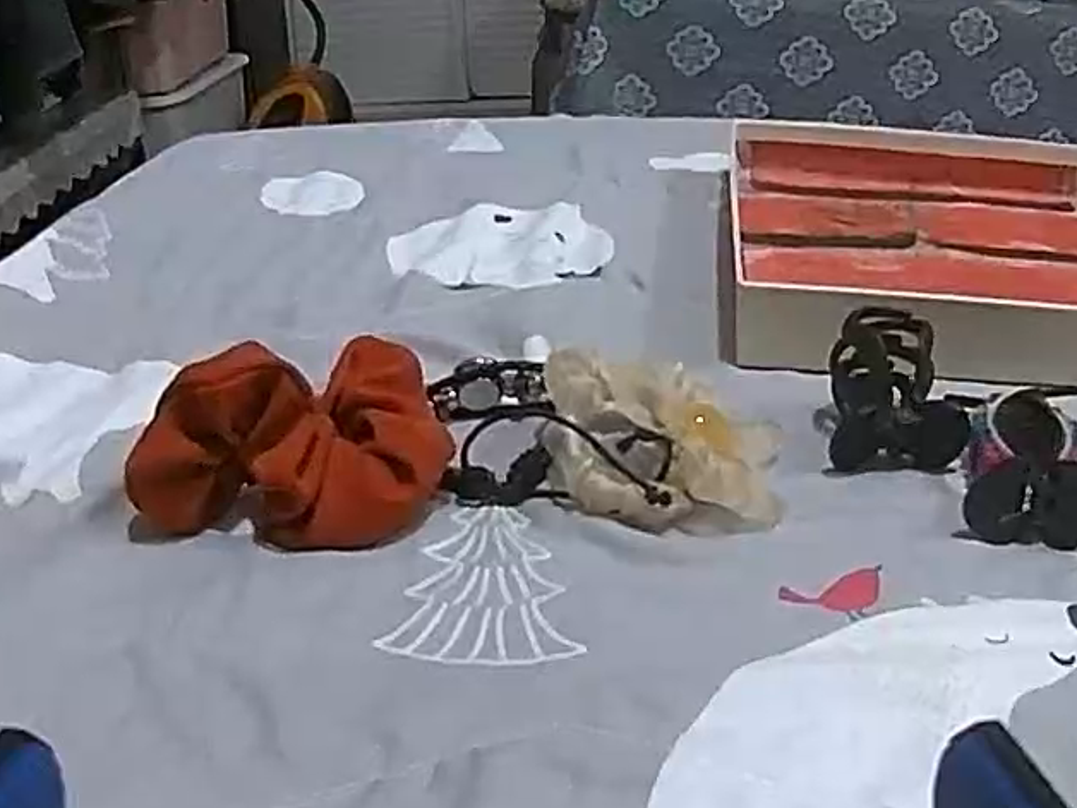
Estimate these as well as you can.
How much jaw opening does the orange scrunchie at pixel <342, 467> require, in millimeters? 55
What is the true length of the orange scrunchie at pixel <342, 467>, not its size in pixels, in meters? 0.097
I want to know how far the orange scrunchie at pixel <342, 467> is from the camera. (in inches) 12.2
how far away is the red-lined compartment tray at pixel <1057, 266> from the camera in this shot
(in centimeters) 46.7
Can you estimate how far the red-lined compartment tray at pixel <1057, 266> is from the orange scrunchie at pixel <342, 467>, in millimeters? 371
